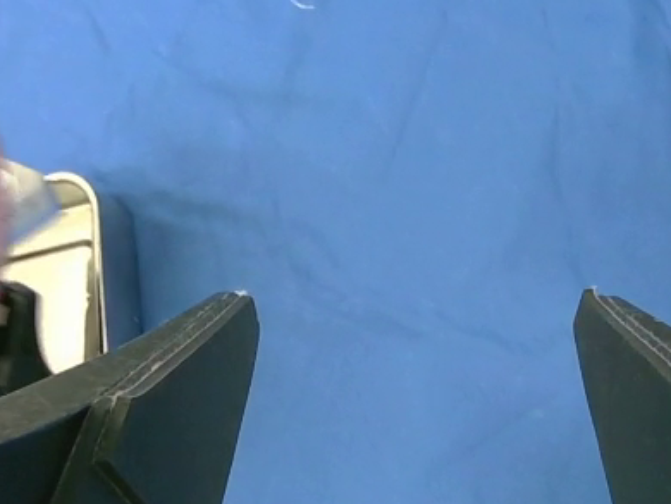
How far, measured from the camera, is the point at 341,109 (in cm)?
42.0

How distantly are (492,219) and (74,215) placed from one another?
0.29 metres

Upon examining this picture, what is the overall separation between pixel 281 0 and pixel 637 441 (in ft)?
1.32

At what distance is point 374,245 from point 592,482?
17.5cm

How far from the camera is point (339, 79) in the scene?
424mm

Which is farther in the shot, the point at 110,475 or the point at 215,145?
the point at 215,145

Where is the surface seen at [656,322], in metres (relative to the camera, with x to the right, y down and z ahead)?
(0.056, 0.012, 0.113)

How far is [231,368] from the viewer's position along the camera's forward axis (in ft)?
0.45

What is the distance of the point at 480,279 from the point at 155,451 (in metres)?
0.29

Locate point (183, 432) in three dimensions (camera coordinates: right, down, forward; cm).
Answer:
(-2.3, 2.8, 11.0)

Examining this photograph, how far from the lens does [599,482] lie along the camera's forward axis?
0.34 m

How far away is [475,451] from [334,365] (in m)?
0.09

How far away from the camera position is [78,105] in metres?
0.49

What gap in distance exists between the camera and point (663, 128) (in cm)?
34.9

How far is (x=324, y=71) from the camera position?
0.43 m

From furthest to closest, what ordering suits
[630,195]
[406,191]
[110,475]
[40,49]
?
[40,49] > [406,191] > [630,195] > [110,475]

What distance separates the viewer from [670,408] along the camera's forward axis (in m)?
0.09

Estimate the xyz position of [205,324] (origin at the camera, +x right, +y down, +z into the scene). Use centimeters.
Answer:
(-2.2, 1.2, 12.2)

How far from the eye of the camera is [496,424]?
0.36 metres

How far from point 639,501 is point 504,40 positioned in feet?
1.09

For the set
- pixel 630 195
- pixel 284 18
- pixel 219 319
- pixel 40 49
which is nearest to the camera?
pixel 219 319

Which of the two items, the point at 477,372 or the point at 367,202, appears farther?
the point at 367,202
